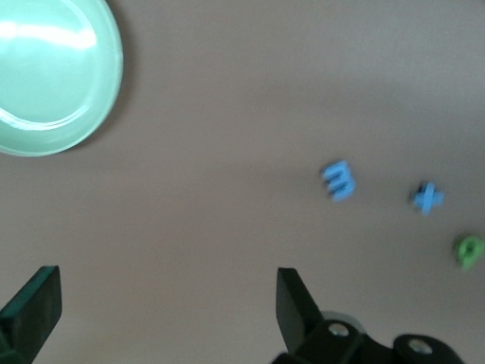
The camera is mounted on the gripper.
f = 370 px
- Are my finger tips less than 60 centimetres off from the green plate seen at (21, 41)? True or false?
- true
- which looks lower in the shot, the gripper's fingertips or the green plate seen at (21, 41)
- the gripper's fingertips
